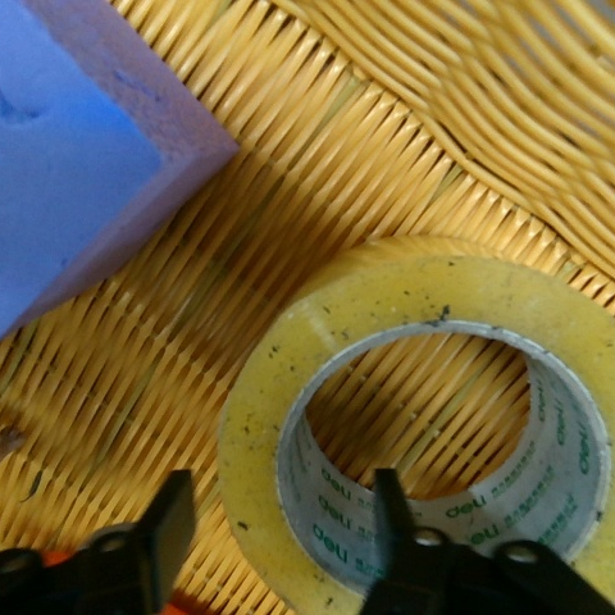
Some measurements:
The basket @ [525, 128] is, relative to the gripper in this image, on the right.
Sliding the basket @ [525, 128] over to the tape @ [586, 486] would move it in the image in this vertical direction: down.
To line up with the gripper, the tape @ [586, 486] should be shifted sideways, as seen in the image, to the left.
